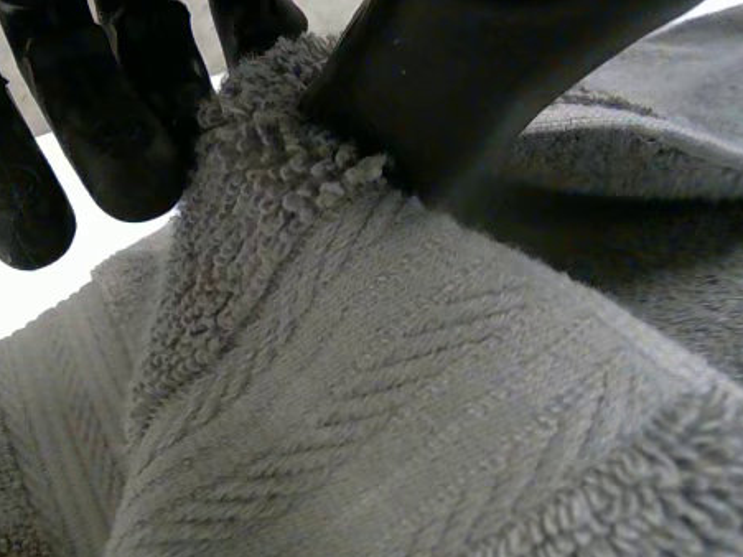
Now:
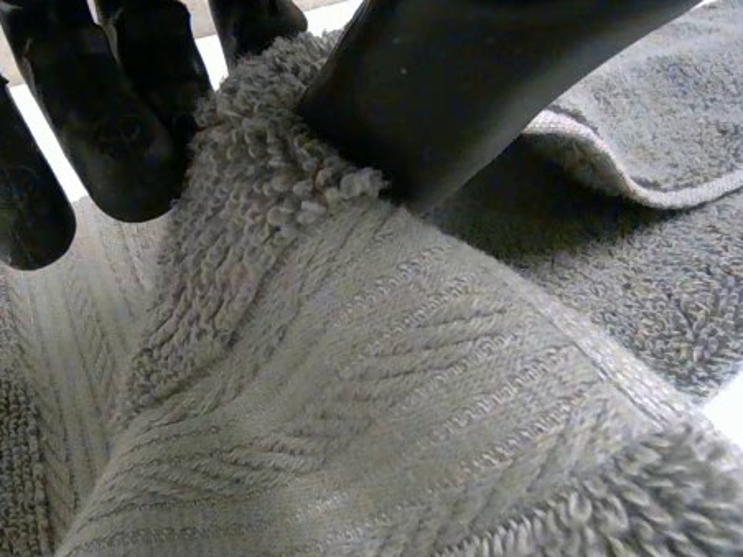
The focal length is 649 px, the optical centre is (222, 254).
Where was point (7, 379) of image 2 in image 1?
[17, 538]
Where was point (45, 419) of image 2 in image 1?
out of view
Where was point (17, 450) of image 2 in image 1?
out of view
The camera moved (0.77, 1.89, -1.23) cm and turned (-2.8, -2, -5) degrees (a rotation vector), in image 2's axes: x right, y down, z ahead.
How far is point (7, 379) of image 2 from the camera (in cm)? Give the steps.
Match in image 1: (17, 538)
Lens distortion: small
Without the rotation = (17, 538) rotated by (2.8, 2, 5) degrees = (23, 481)
Disparity in y = 481 − 379 = 102 px
Pixels from centre = 481 − 254 = 227 px
Depth = (focal length × move down − pixels from centre × move ahead) ÷ disparity = (649 × 1.89 − 227 × (-1.23)) ÷ 102 = (1226.61 − (-279.21)) ÷ 102 = 1505.82 ÷ 102 = 14.8 cm
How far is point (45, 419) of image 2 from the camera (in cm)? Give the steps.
Match in image 1: out of view, so can't triangulate
Estimated depth ≈ 14.2 cm
